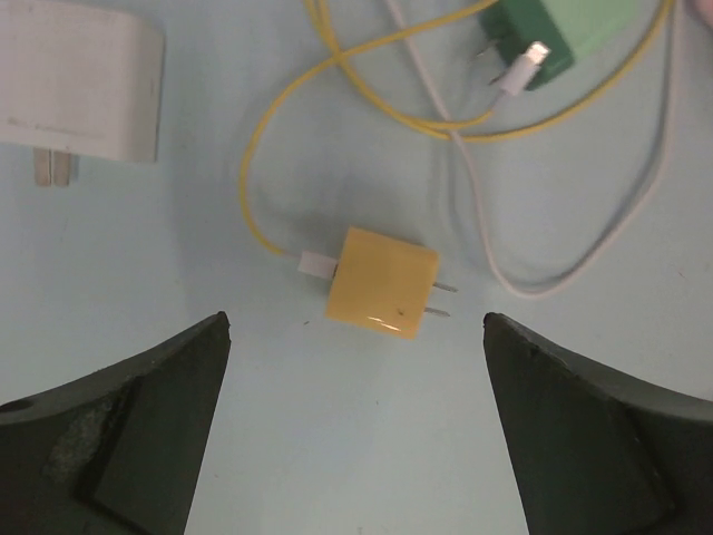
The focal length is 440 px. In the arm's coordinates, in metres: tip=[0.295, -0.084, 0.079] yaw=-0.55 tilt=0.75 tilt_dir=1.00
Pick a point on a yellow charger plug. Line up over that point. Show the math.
Yellow charger plug: pixel (384, 275)
Spot straight below the gripper: (354, 299)
Error right in the picture ≈ 0.013 m
Error up in the picture ≈ 0.010 m
Picture right, in the arm's axes = (cos(yaw), sin(yaw)) = (cos(-0.55), sin(-0.55)) = (0.853, -0.523)
Picture up, in the arm's axes = (-sin(yaw), cos(yaw)) = (0.523, 0.853)
Move = error right · picture right + error up · picture up = 0.013 · (0.853, -0.523) + 0.010 · (0.523, 0.853) = (0.016, 0.002) m
Goal = tip + move = (0.295, -0.084) + (0.016, 0.002) = (0.311, -0.082) m
Distance to move = √(0.016² + 0.002²) = 0.016 m
Already lined up (within 0.02 m)? 0.016 < 0.02, so yes
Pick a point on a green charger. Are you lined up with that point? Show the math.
Green charger: pixel (575, 28)
Spot straight below the gripper: (354, 299)
Error right in the picture ≈ 0.088 m
Error up in the picture ≈ 0.108 m
Picture right, in the arm's axes = (cos(yaw), sin(yaw)) = (cos(-0.55), sin(-0.55)) = (0.853, -0.523)
Picture up, in the arm's axes = (-sin(yaw), cos(yaw)) = (0.523, 0.853)
Move = error right · picture right + error up · picture up = 0.088 · (0.853, -0.523) + 0.108 · (0.523, 0.853) = (0.132, 0.046) m
Goal = tip + move = (0.295, -0.084) + (0.132, 0.046) = (0.427, -0.038) m
Distance to move = √(0.132² + 0.046²) = 0.140 m
Lined up (within 0.02 m)? 0.140 ≥ 0.02, so no
